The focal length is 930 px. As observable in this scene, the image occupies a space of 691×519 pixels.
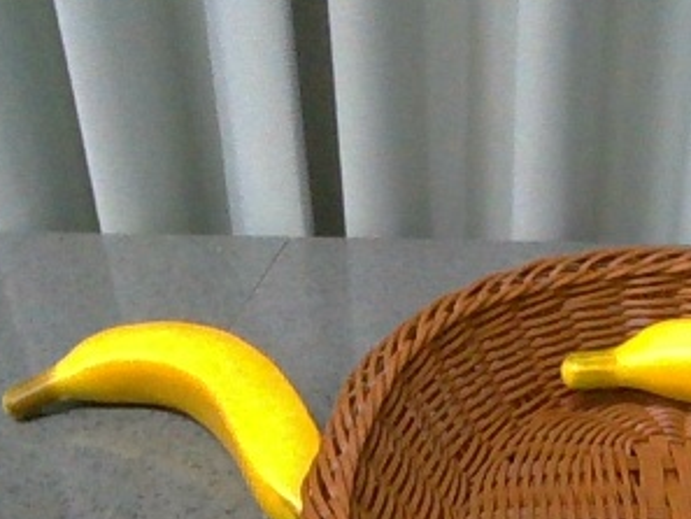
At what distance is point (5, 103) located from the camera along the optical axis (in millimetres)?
661

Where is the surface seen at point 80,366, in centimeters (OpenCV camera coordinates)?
(-12.0, 5.0, 43.5)

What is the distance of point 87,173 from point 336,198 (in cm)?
18.3

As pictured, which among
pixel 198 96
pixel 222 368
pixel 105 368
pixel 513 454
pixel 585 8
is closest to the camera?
pixel 513 454

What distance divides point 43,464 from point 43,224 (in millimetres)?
325

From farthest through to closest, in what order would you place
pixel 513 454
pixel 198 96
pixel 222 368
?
pixel 198 96
pixel 222 368
pixel 513 454

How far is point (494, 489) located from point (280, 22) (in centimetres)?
36.0

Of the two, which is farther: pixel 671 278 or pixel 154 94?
pixel 154 94

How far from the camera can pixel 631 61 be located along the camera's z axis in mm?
601

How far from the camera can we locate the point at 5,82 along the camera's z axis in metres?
0.656

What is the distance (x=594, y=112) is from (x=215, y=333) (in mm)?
315

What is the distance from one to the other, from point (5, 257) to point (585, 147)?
38.7 cm

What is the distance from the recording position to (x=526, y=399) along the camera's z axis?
0.386 m

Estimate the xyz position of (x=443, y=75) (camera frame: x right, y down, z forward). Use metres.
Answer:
(0.066, -0.120, 0.627)

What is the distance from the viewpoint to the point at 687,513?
0.320m

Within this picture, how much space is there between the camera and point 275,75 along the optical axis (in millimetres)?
614

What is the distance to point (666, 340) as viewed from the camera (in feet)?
1.228

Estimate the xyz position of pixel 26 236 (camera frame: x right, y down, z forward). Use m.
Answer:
(-0.218, -0.014, 0.673)

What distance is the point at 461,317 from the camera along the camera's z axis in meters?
0.368

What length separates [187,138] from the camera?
680mm

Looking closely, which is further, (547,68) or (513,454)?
(547,68)

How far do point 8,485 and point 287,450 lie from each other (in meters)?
0.127

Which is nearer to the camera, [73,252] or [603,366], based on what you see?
[603,366]
